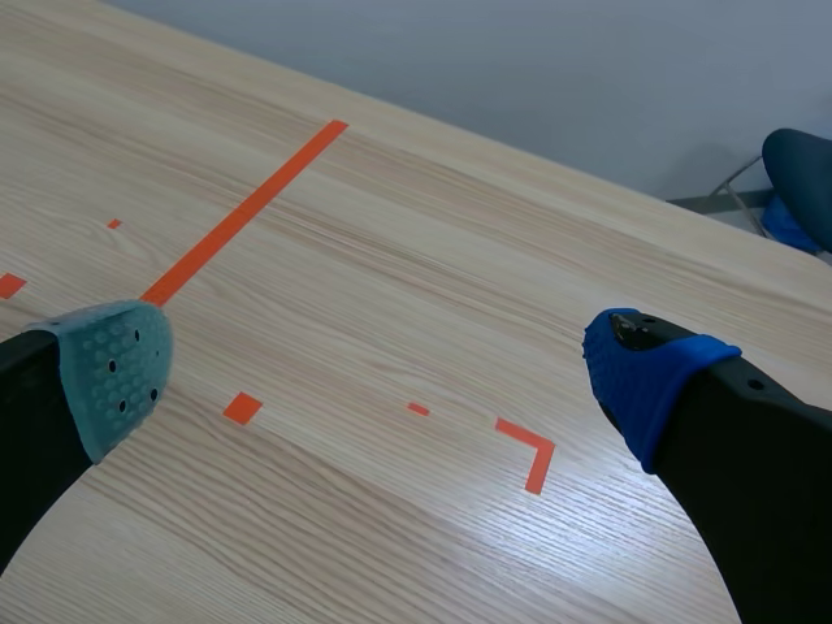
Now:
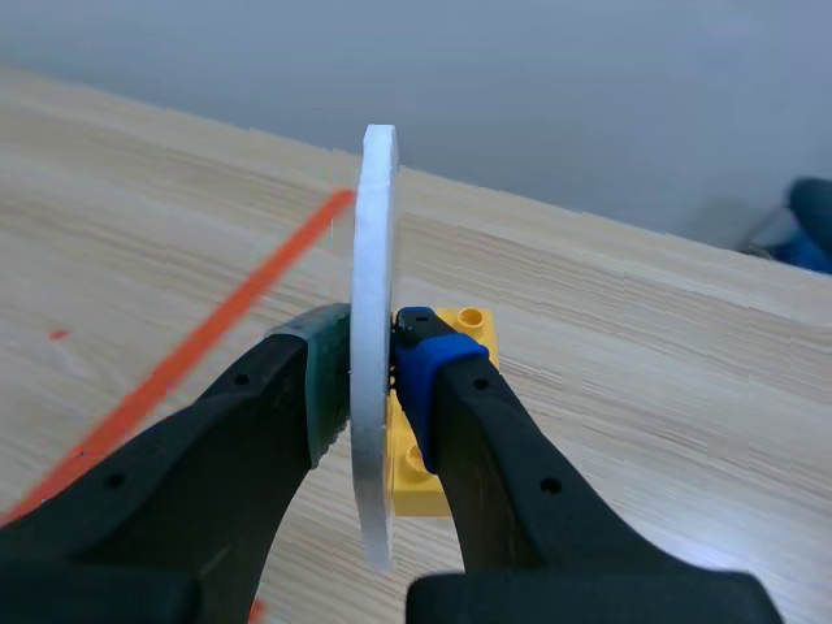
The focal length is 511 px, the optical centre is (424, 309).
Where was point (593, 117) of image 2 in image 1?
[582, 55]
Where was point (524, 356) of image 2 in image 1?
[460, 265]
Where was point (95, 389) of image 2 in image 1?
[146, 265]
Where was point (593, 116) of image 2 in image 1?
[582, 54]
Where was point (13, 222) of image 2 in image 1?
[66, 131]
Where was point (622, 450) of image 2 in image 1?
[517, 334]
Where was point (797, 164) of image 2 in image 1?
[777, 115]
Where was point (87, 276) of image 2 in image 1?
[131, 180]
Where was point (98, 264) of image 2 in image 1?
[138, 171]
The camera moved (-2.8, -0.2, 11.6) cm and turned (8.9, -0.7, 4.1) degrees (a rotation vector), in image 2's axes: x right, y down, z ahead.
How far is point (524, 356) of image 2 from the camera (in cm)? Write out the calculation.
Same point in image 1: (460, 265)
Lens distortion: small
Without the rotation = (460, 265) rotated by (-8.9, 0.7, -4.1) degrees = (466, 342)
Disparity in x = 466 - 524 = -58 px
Pixels from centre = 466 - 424 = 42 px
Depth = (focal length * move right - pixels from centre * move ahead) / disparity = (511 * (-2.8) - 42 * 11.6) / (-58) = (-1430.8 - 487.2) / (-58) = -1918 / (-58) = 33.1 cm
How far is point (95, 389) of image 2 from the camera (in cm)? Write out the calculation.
Same point in image 1: (146, 265)
Lens distortion: small
Without the rotation = (146, 265) rotated by (-8.9, 0.7, -4.1) degrees = (154, 364)
Disparity in x = 154 - 95 = 59 px
Pixels from centre = 154 - 424 = -270 px
Depth = (focal length * move right - pixels from centre * move ahead) / disparity = (511 * (-2.8) - (-270) * 11.6) / 59 = (-1430.8 - (-3132)) / 59 = 1701.2 / 59 = 28.8 cm
